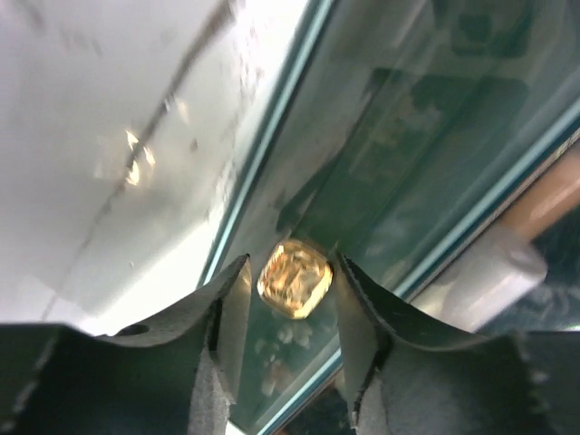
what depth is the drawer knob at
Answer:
151 mm
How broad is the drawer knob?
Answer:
29 mm
